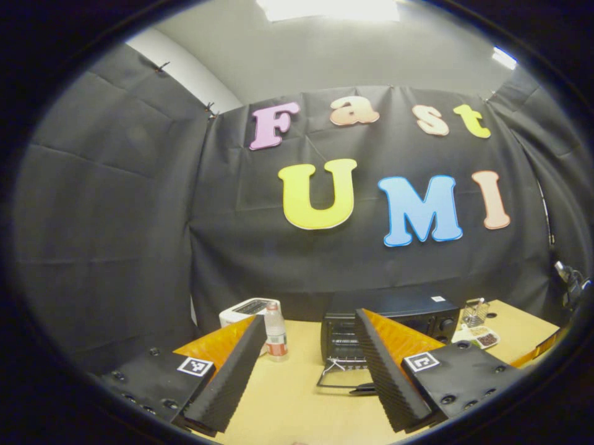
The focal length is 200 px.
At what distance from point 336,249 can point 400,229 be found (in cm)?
28.1

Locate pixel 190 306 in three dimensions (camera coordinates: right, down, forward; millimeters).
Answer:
(-536, 468, 800)

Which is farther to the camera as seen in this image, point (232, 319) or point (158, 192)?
point (158, 192)

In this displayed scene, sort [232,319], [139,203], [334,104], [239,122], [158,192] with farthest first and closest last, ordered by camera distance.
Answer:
[239,122]
[334,104]
[158,192]
[139,203]
[232,319]

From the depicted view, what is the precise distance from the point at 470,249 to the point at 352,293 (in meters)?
0.578

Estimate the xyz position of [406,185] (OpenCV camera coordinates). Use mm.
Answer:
(473, -187, 750)

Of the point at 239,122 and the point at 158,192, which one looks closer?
the point at 158,192

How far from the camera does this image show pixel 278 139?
986 mm

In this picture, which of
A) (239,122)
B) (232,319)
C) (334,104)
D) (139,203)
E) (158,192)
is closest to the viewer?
(232,319)

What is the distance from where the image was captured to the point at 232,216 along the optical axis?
0.937 meters

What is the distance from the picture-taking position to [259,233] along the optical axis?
34.50 inches

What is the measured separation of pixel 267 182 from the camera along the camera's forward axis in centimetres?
93.3

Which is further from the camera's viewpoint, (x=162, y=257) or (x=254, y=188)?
(x=254, y=188)

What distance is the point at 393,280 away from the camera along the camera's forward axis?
69.6 centimetres

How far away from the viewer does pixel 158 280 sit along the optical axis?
683 mm

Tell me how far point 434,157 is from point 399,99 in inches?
19.12

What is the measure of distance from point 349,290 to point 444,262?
42.7 centimetres

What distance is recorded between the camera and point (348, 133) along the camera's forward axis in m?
0.873

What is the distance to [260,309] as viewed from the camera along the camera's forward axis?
0.561 metres

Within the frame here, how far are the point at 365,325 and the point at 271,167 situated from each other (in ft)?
3.074

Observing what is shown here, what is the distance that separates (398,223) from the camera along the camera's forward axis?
2.403 ft

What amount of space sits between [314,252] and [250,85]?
2.633m

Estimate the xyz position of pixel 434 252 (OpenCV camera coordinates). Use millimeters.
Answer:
(559, 137, 661)
